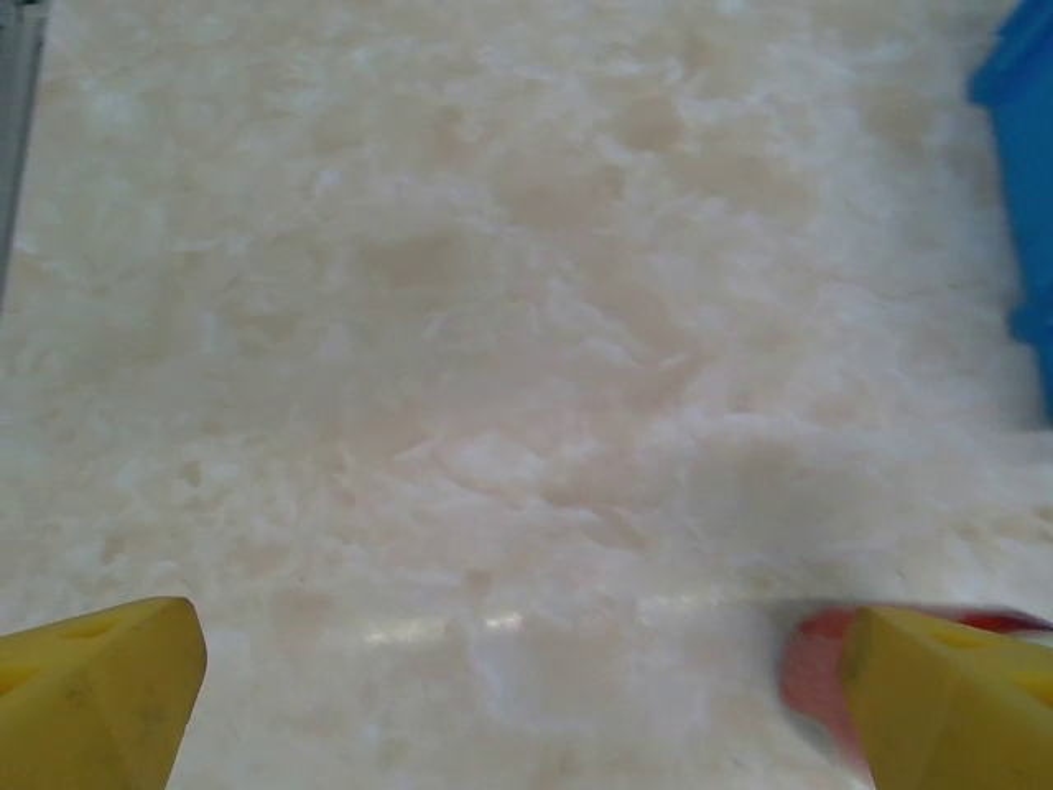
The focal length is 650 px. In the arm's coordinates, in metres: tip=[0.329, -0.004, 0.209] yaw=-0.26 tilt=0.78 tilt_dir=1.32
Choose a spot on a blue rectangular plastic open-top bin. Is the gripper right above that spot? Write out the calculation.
Blue rectangular plastic open-top bin: at (1014, 81)
Where the gripper would land: (526, 625)
Offset right in the picture ≈ 0.244 m
Offset up in the picture ≈ 0.255 m
Picture right, in the arm's axes = (cos(yaw), sin(yaw)) = (cos(-0.26), sin(-0.26)) = (0.966, -0.257)
Picture up, in the arm's axes = (-sin(yaw), cos(yaw)) = (0.257, 0.966)
Move = offset right × picture right + offset up × picture up = 0.244 × (0.966, -0.257) + 0.255 × (0.257, 0.966) = (0.301, 0.184) m
Target = tip + move = (0.329, -0.004) + (0.301, 0.184) = (0.630, 0.180) m
Length of the move = √(0.301² + 0.184²) = 0.353 m
Lined up (within 0.02 m)? 0.353 ≥ 0.02, so no
